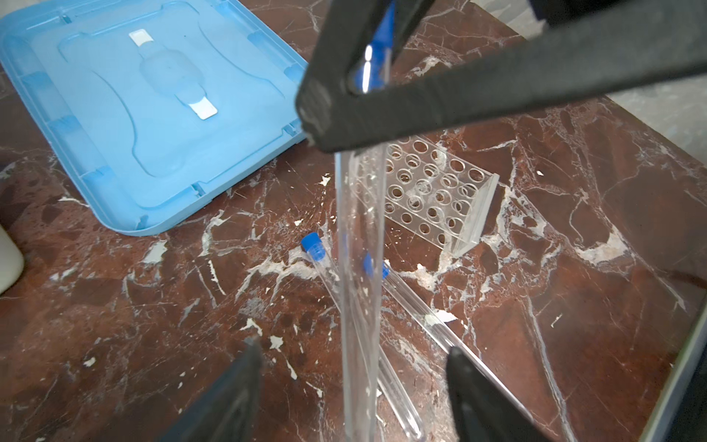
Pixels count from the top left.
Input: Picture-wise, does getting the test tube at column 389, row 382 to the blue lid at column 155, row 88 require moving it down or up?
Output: up
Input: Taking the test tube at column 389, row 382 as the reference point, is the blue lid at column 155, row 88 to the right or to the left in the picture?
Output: left
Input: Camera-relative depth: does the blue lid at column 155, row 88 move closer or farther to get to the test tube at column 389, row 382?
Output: closer
